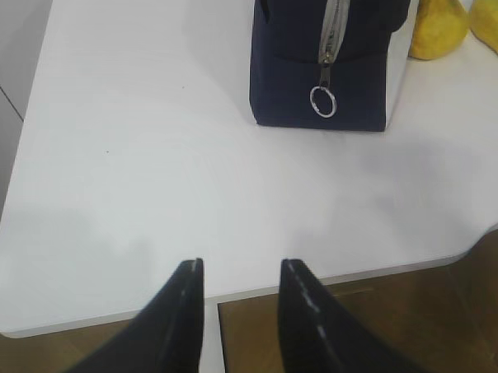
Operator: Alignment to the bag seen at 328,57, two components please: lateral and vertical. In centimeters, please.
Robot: 7.7 cm to the right / 5.0 cm up
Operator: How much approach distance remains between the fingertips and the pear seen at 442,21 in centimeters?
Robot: 37.4 cm
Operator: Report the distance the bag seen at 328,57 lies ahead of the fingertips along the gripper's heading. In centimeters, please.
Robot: 27.0 cm
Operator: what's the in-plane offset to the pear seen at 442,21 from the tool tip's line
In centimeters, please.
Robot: 21.8 cm to the right / 7.9 cm up
